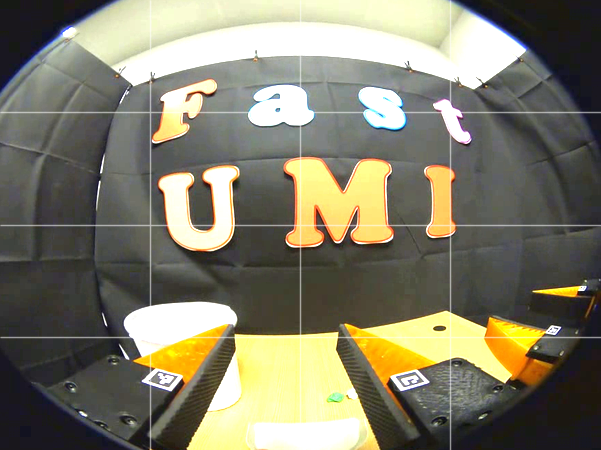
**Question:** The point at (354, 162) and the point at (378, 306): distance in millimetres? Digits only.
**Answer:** 533

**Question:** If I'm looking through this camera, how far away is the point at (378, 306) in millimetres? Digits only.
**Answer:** 644

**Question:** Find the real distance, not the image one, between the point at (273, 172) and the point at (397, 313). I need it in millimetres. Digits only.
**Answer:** 671

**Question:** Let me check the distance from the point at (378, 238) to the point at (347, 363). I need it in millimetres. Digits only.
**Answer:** 596

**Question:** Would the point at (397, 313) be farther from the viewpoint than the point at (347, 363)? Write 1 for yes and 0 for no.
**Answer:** 1

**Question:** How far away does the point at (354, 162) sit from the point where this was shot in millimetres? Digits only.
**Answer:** 669

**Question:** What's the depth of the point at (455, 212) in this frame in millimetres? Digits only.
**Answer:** 694

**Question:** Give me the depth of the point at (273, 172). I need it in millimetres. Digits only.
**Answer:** 644

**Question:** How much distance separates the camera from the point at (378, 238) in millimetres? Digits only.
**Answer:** 651

